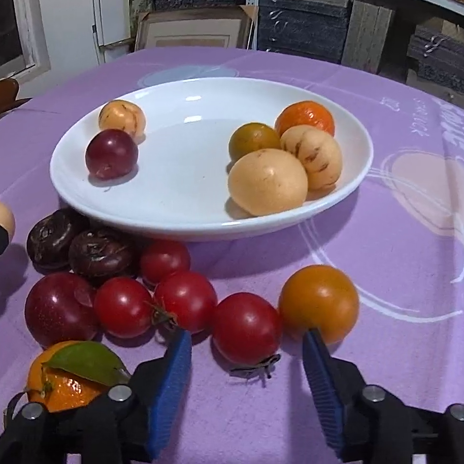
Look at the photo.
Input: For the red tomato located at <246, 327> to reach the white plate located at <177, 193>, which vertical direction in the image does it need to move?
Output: up
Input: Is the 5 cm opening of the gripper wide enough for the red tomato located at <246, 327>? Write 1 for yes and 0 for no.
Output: 1
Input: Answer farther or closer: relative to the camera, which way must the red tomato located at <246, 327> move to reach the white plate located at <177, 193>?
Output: farther
